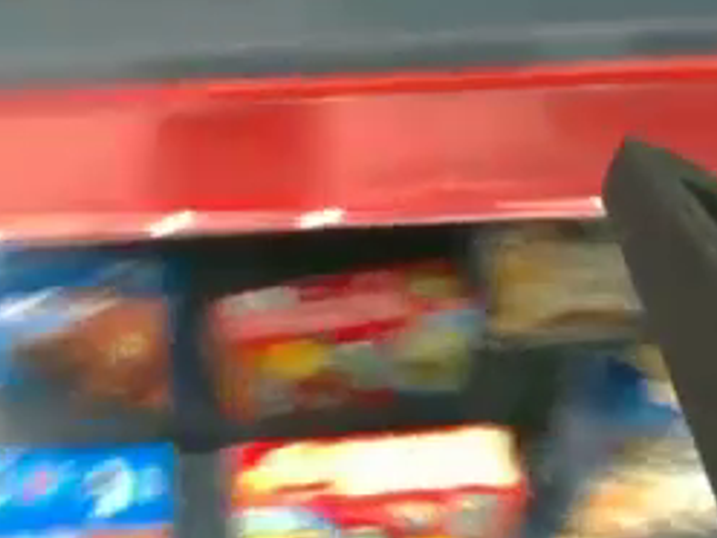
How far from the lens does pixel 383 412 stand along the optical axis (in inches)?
23.66

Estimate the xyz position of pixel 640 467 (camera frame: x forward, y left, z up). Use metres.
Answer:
(0.490, -0.129, -0.093)

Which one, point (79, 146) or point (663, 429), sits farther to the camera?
point (663, 429)

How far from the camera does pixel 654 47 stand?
0.824 feet

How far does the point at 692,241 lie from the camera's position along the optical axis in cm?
11.4

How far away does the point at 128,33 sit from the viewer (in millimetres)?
238

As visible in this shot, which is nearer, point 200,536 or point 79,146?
point 79,146

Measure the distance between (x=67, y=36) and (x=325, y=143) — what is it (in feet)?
0.238

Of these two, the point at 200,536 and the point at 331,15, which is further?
the point at 200,536

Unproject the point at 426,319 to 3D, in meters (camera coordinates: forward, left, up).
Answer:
(0.565, -0.036, -0.028)

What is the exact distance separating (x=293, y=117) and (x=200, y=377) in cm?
38.5

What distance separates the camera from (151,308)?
540mm

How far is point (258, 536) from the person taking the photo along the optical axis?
19.76 inches

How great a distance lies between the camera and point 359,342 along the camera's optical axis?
56.4 centimetres

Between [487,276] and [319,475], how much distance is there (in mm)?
168

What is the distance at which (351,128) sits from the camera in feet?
0.797

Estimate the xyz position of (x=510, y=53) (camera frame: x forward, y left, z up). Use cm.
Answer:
(24.6, -3.7, 5.4)

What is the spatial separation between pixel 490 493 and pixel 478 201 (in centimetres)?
27.9

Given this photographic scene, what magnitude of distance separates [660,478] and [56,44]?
381 mm

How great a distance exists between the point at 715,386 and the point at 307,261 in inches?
18.95

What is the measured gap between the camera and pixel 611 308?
62.5 centimetres
